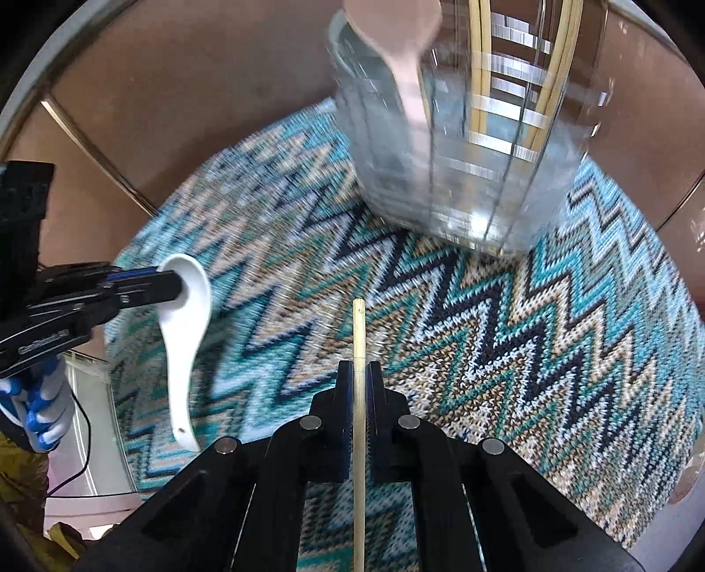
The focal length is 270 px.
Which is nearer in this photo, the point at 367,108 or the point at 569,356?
the point at 367,108

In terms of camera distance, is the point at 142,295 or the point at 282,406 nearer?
the point at 142,295

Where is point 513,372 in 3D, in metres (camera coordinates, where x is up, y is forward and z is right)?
(-0.043, 0.138, 0.092)

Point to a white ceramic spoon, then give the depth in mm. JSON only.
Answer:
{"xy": [185, 317], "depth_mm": 125}

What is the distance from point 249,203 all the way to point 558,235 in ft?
0.859

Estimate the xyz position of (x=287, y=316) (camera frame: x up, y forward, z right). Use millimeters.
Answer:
(-11, 175, -47)

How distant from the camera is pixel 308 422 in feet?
0.258

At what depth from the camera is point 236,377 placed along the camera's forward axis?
0.165 m

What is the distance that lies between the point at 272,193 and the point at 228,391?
169 millimetres

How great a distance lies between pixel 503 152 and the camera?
0.091 m

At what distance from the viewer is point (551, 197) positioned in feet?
0.324

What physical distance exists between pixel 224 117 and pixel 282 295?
28.1cm

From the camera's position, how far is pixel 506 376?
0.138 metres

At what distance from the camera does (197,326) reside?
0.122 m

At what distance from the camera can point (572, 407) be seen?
0.121 meters

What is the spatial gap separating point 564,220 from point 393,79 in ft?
0.570

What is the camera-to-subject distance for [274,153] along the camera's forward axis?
24.4 cm
